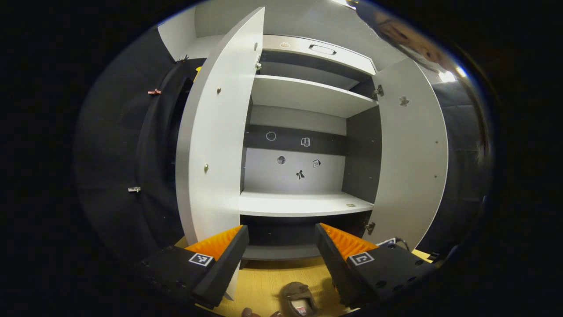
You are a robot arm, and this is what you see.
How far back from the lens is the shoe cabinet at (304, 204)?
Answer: ~458 mm
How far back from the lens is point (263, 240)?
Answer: ~475 mm
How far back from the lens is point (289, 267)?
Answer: ~427 mm
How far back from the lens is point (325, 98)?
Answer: ~511 mm
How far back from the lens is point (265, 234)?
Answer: ~520 mm
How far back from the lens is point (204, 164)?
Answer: ~139 mm
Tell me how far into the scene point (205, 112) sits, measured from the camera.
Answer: ~123 mm
